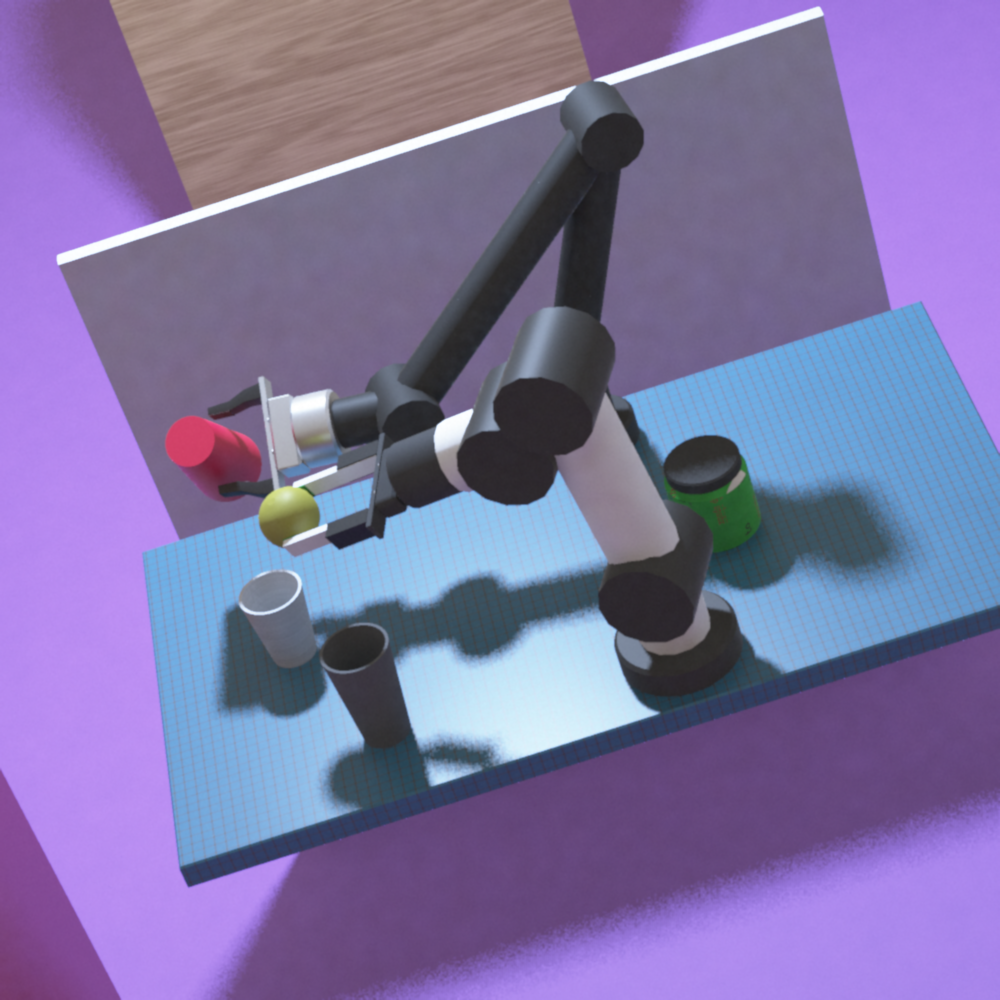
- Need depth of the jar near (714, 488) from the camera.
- Around 2.99 m
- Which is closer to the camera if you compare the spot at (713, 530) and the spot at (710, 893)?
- The spot at (713, 530)
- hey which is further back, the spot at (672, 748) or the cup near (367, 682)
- The spot at (672, 748)
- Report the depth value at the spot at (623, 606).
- Around 2.84 m
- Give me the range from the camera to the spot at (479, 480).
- Around 2.79 m
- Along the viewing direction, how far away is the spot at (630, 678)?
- Around 2.91 m
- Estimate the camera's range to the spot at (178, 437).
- Around 3.05 m
